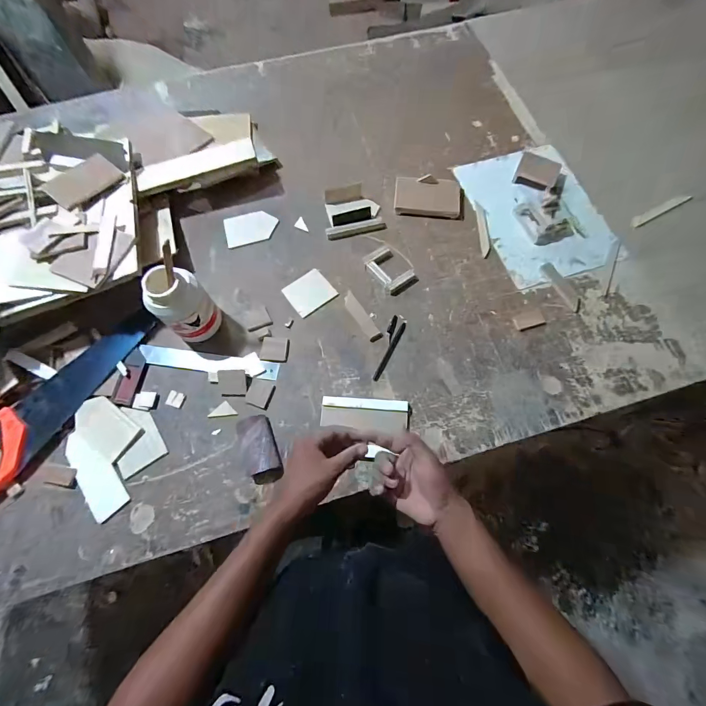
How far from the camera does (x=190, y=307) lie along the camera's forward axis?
0.638 meters

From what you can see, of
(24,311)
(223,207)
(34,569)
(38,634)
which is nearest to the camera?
(34,569)

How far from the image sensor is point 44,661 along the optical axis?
3.813 ft

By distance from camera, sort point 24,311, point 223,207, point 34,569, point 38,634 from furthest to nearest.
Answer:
point 38,634 > point 223,207 > point 24,311 > point 34,569

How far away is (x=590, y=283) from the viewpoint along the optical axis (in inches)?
29.59

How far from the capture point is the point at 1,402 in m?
0.660

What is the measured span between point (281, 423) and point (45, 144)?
76.5 centimetres

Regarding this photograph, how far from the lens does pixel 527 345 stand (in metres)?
0.717

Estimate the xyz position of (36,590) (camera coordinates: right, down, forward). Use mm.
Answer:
(-509, 381, 572)

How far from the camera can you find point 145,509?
0.619 meters

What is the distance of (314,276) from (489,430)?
18.27 inches

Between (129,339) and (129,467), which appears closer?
(129,467)

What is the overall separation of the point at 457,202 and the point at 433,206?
0.178ft

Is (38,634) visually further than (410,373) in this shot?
Yes

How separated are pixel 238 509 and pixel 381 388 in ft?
1.096

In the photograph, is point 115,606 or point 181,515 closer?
point 181,515

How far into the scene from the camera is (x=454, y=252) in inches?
31.44

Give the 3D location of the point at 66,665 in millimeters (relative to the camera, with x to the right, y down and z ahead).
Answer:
(-941, 1024, 1169)

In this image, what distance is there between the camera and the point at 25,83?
132.8cm

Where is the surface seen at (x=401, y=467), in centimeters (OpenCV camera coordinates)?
(6.8, 16.1, 50.3)

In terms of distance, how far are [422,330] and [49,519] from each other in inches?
29.64

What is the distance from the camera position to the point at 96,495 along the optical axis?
62.2cm

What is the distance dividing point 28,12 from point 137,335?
52.02 inches
